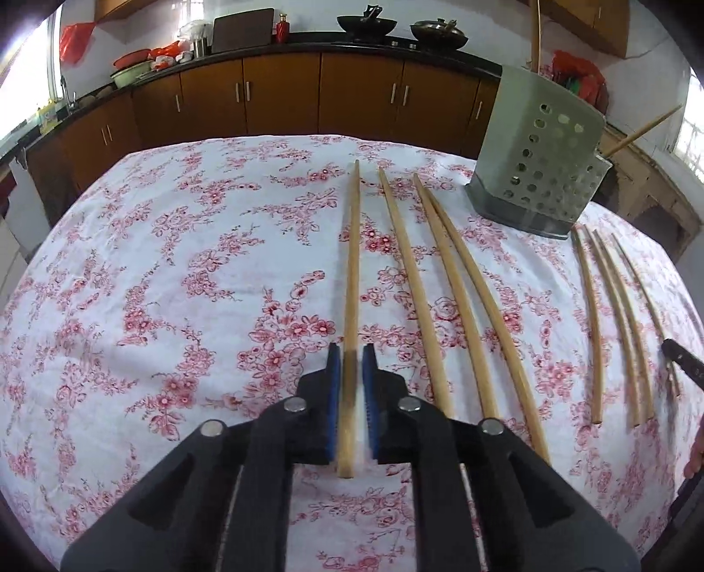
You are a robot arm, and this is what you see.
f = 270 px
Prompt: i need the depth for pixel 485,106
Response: 100 cm

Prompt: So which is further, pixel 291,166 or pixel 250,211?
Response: pixel 291,166

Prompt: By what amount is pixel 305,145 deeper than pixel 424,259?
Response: 11 cm

